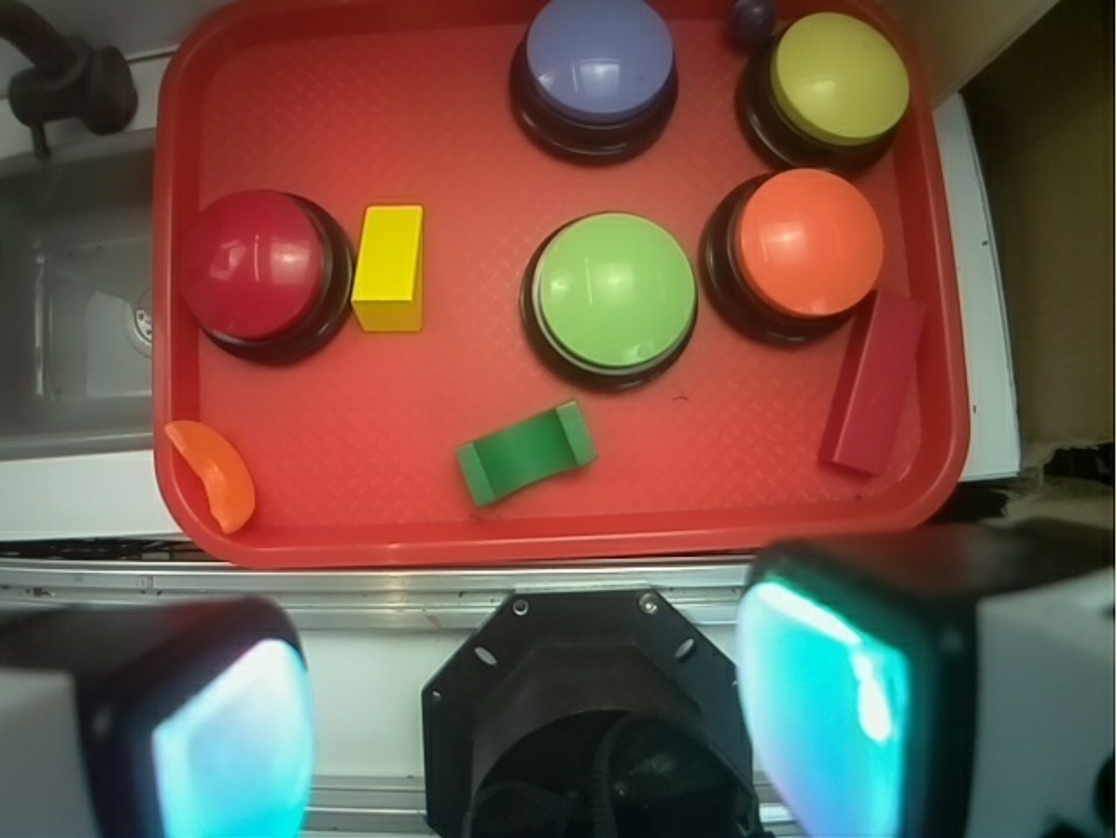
### Which vertical direction in the frame gets the green button at (615, 292) over to the block at (522, 453)?
down

### Is the measured width of the green button at (615, 292) below 5.9 inches? (yes/no)
Yes.

### Hey, can you tell me if the block at (522, 453) is wider than 3 inches? (yes/no)
No.

